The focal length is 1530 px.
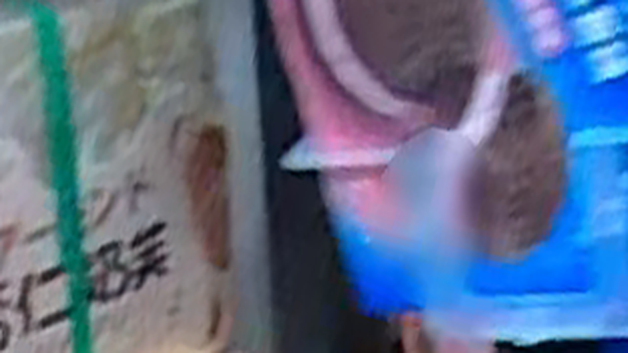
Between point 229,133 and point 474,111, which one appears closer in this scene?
point 474,111

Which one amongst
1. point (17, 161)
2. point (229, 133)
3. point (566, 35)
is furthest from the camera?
point (229, 133)

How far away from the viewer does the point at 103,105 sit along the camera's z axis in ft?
1.806

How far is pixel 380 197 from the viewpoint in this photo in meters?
0.329

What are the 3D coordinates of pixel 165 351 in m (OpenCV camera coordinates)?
(-0.057, 0.067, 0.582)

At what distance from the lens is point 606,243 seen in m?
0.307

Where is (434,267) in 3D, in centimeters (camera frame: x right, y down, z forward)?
(2.6, 2.0, 33.2)

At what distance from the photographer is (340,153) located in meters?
0.326

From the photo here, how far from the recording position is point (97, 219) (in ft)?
1.827

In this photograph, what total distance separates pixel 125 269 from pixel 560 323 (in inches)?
11.01

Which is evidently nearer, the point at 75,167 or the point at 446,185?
the point at 446,185

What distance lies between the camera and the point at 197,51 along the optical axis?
59.1 centimetres

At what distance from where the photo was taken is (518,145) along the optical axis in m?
0.310

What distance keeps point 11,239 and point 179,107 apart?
3.84 inches

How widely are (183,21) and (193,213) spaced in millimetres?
77

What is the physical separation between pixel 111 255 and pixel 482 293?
26.2 cm

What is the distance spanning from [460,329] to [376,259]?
0.024 m

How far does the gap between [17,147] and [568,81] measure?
266 mm

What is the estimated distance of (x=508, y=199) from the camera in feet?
1.038

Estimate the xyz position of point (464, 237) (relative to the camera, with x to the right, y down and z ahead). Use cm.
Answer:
(3.2, 1.3, 32.7)

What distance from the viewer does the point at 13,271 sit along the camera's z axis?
0.528 m

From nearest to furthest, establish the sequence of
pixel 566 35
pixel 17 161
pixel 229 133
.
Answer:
pixel 566 35, pixel 17 161, pixel 229 133
